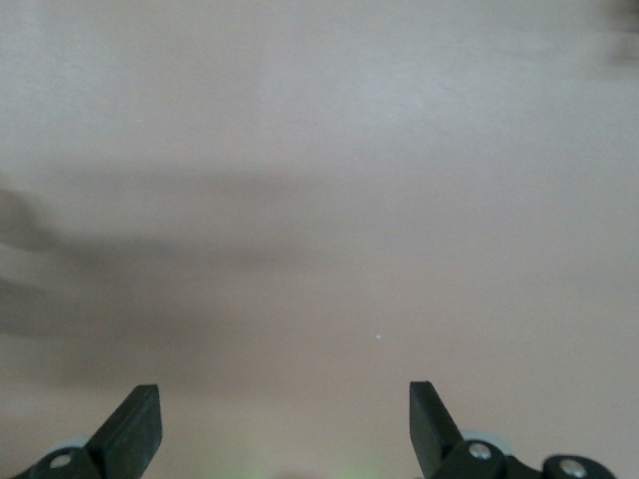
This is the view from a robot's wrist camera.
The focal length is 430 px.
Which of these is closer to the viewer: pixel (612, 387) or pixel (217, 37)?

Pixel (217, 37).

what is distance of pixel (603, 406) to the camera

63.6 centimetres.

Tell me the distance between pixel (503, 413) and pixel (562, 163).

37.6 centimetres.

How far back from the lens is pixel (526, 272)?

58.5 centimetres.

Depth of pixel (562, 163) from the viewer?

54.6 centimetres.

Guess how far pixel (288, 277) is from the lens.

59.6 centimetres.

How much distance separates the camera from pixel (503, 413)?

64.4 centimetres.

